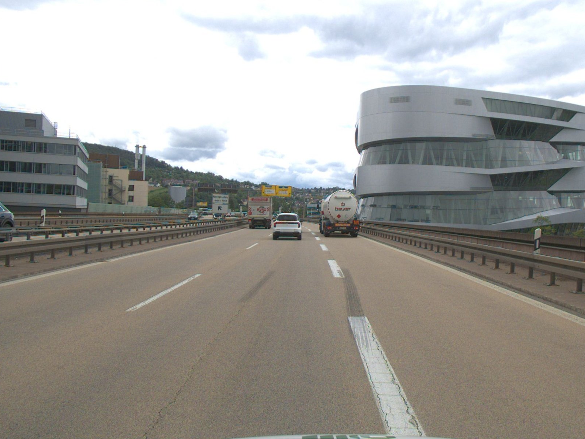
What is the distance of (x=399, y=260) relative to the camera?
69.9 ft

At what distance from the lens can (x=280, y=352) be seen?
681 cm

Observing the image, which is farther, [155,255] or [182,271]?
[155,255]

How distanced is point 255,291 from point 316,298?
1499 millimetres

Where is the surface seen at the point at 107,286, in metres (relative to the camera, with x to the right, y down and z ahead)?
(-3.99, 1.37, 12.91)

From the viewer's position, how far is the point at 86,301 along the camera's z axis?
10.6 meters

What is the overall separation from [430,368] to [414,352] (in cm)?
68

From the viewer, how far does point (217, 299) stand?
11030mm

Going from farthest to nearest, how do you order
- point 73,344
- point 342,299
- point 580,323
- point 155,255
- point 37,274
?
point 155,255 > point 37,274 > point 342,299 > point 580,323 > point 73,344

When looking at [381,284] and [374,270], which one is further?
[374,270]

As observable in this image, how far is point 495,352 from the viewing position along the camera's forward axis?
6.82 meters

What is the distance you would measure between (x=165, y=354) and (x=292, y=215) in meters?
30.5

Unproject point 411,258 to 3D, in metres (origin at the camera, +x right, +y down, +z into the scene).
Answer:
(4.51, 1.41, 22.22)

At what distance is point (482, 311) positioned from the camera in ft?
32.0

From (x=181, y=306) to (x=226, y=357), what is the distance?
3.88 m

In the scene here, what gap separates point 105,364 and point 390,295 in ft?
22.4

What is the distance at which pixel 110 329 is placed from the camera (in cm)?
810

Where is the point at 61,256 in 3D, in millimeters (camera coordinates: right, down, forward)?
(-7346, 1127, 19140)

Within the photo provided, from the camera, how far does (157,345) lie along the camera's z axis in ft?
23.5

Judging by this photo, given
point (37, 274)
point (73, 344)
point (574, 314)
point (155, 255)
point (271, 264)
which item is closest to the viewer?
point (73, 344)

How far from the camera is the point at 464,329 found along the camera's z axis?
827 centimetres

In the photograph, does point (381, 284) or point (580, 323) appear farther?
point (381, 284)

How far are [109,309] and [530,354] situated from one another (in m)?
6.52
